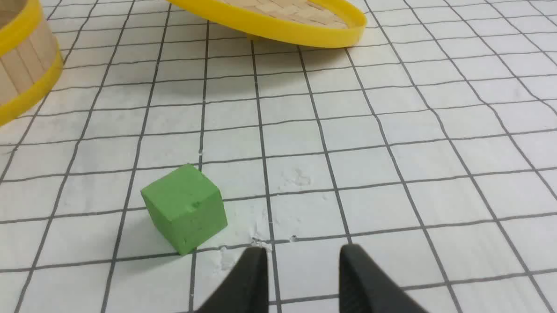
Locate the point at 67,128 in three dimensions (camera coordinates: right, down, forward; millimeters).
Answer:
(-175, -23, 359)

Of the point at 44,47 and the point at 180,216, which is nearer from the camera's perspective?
the point at 180,216

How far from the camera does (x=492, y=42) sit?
17.01 inches

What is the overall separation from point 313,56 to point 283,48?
0.116 ft

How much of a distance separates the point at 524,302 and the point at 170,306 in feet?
0.621

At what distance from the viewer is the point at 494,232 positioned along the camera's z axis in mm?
256

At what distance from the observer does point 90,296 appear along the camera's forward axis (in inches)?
9.39

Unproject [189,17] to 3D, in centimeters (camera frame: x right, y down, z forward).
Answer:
(-10.6, -16.5, 51.3)

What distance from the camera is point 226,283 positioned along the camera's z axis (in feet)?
0.307

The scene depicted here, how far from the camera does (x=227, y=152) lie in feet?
1.069

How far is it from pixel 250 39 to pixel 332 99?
14.2 centimetres

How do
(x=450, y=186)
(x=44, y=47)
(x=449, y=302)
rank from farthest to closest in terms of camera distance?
1. (x=44, y=47)
2. (x=450, y=186)
3. (x=449, y=302)

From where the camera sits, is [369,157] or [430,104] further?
[430,104]

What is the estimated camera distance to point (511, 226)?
0.849 feet

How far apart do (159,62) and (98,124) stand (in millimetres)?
105

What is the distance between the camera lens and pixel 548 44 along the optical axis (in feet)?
1.392

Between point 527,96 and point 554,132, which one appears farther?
point 527,96

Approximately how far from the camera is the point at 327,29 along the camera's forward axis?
1.173 feet

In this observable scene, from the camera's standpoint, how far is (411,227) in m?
0.263

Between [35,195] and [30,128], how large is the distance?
8.7 centimetres

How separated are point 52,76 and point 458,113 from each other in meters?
0.368

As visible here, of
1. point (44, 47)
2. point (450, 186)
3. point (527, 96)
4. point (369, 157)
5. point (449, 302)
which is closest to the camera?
point (449, 302)

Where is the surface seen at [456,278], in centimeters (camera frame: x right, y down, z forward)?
(9.9, 6.8, 23.4)
